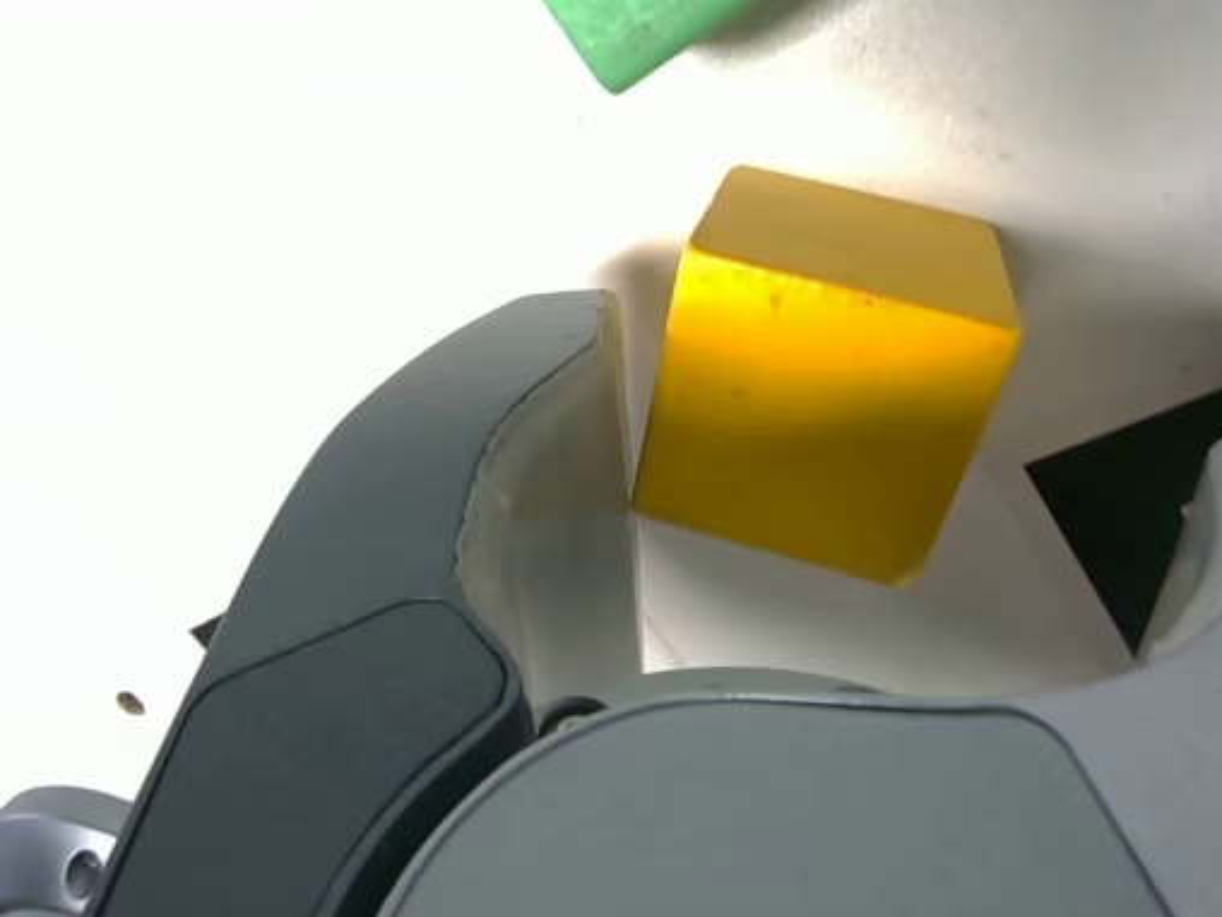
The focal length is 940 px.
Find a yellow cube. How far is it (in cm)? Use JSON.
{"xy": [843, 335], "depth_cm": 11.1}
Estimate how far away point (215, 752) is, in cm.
6.6
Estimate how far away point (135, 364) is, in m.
0.196
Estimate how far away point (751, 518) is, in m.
0.123
